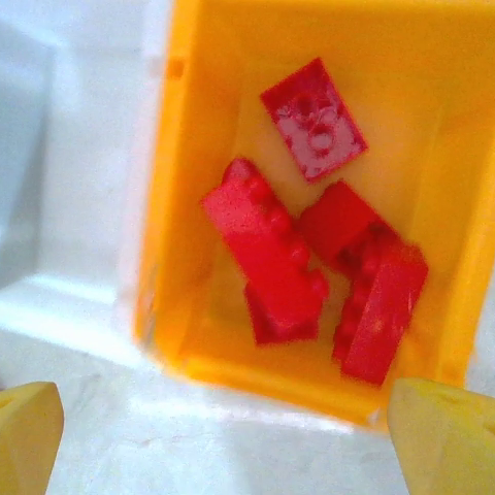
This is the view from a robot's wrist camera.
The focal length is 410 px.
(1) Answer with one object name: which is farther from the gripper's fingertips, the white translucent bin at (34, 92) or the yellow bin at (440, 81)?
Solution: The white translucent bin.
(2) moving the gripper right: does that increase its distance from the red lego at (305, 105)? Return a boolean.
Solution: False
(3) To steer the gripper away from the red lego at (305, 105), which vertical direction in the image is correct?
Solution: Down.
